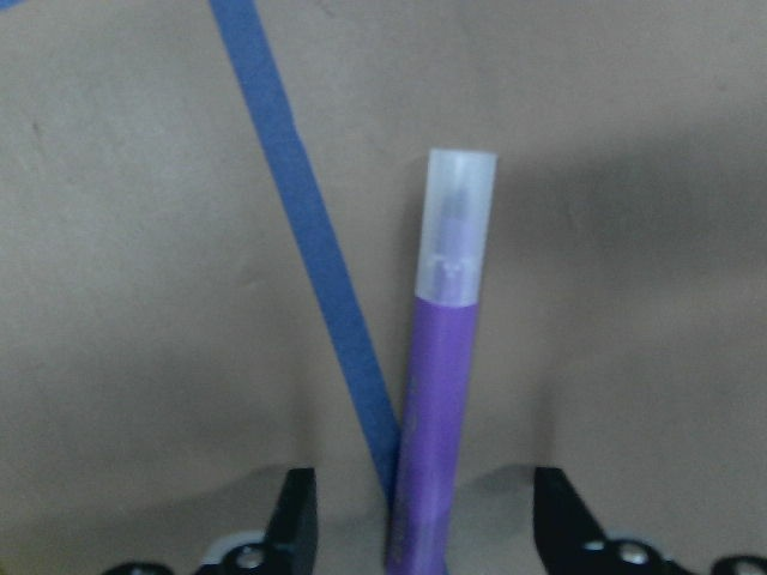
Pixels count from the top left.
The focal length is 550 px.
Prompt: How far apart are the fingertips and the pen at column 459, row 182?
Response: 88 mm

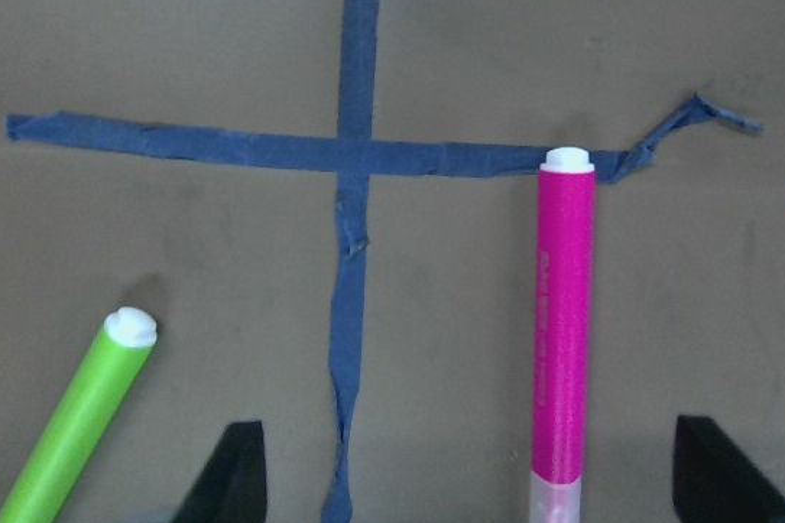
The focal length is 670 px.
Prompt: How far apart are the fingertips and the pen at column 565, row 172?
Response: 77 mm

